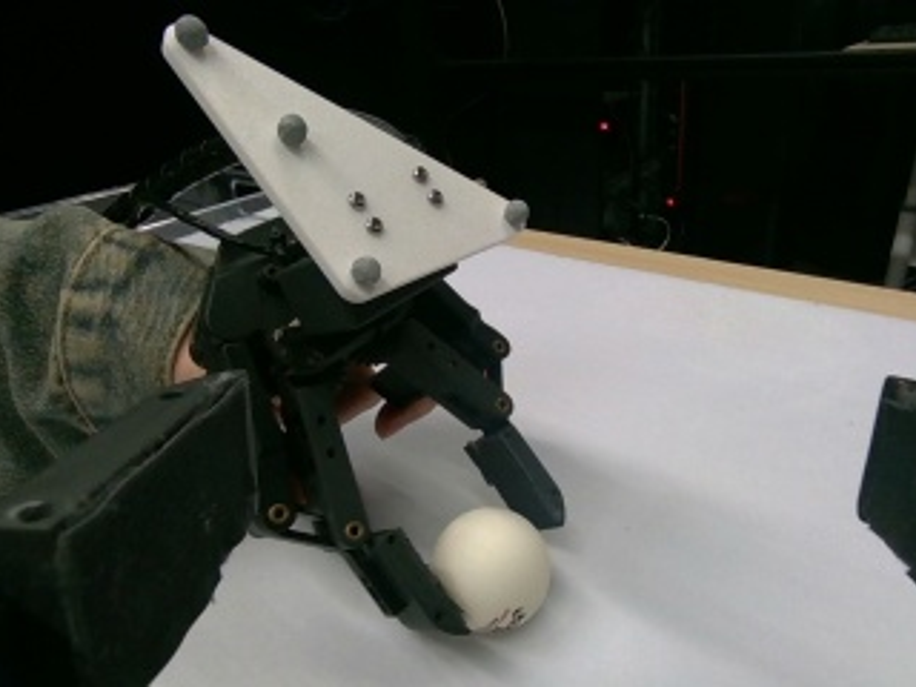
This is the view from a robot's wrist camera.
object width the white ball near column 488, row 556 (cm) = 3.4
